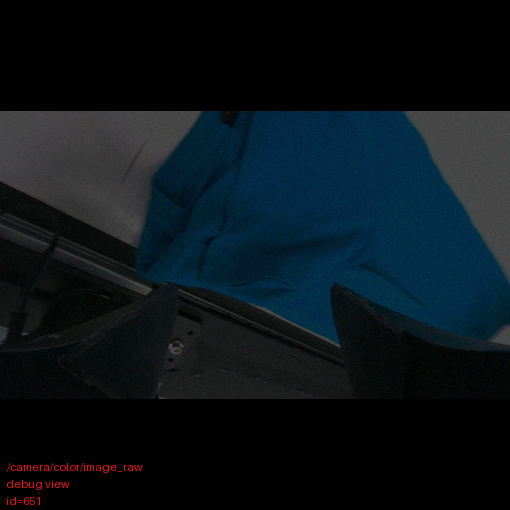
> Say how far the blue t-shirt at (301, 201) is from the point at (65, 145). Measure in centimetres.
About 19.1 centimeters.
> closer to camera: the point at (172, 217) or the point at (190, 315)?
The point at (172, 217).
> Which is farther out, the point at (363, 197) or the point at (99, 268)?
The point at (363, 197).
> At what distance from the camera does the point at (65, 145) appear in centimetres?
About 18.2 centimeters.
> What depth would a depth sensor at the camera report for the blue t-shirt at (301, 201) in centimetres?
About 24.9 centimeters.
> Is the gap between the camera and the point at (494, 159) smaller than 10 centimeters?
No.
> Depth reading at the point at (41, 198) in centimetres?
About 19.1 centimeters.
